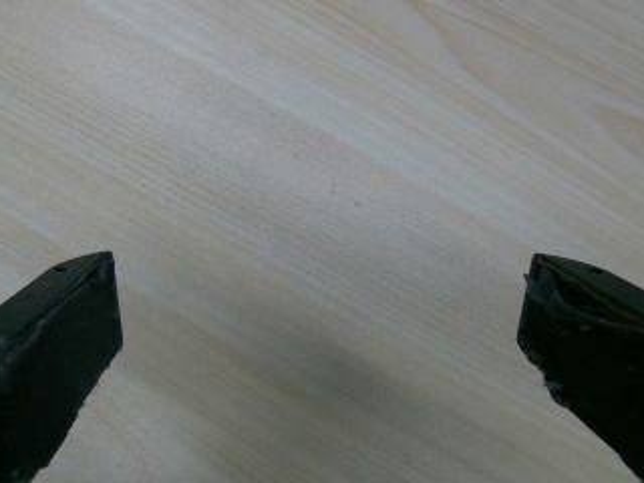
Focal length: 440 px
Input: distance camera the surface at (465, 174)
Output: Depth: 6.4 inches.
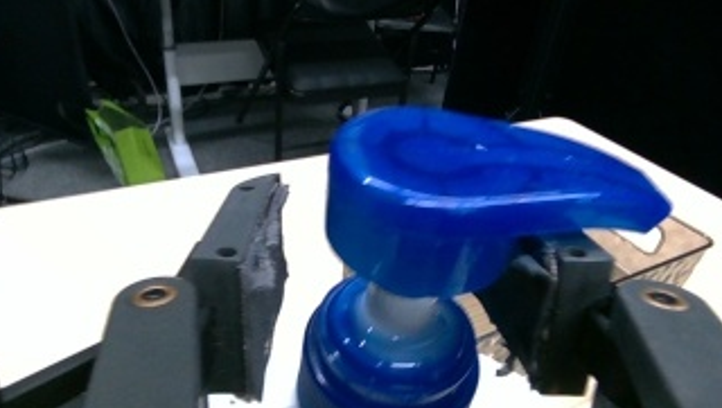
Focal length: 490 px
Input: distance camera the surface at (84, 343)
Output: Depth: 13.8 inches.
